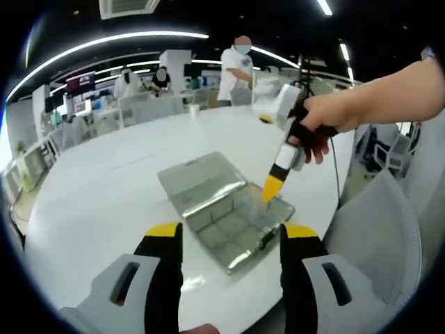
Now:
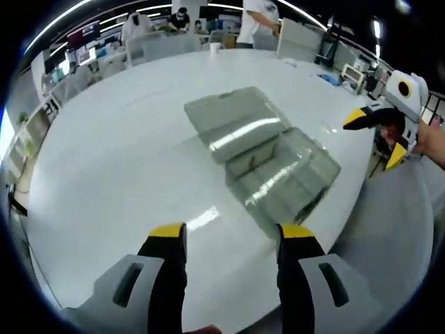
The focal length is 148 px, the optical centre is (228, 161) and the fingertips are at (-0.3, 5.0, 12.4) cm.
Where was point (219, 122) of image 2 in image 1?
[185, 186]
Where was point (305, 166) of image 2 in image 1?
[262, 214]
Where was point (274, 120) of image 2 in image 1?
[233, 178]
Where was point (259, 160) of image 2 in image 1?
[219, 214]
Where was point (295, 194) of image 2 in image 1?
[252, 238]
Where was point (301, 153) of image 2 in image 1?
[258, 203]
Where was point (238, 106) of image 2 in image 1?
[201, 171]
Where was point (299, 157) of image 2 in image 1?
[256, 207]
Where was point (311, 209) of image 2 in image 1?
[270, 250]
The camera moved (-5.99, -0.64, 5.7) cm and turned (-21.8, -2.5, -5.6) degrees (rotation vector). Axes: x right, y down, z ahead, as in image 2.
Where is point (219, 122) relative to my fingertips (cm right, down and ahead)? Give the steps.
In image 1: (185, 186)
Lens distortion: too large to triangulate
Estimated depth: about 23.3 cm
Right of the camera: about -1.4 cm
Down from the camera: about -6.4 cm
Offset = (right, down, depth) - fingertips = (-1.4, -6.4, 23.3) - (-0.3, 5.0, 12.4) = (-1.1, -11.4, 10.9) cm
Between the fingers? no
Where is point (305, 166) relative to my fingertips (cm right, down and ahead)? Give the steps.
In image 1: (262, 214)
Lens distortion: too large to triangulate
Estimated depth: about 22.4 cm
Right of the camera: about 12.9 cm
Down from the camera: about 0.8 cm
Offset = (right, down, depth) - fingertips = (12.9, 0.8, 22.4) - (-0.3, 5.0, 12.4) = (13.2, -4.2, 10.0) cm
Between the fingers? no
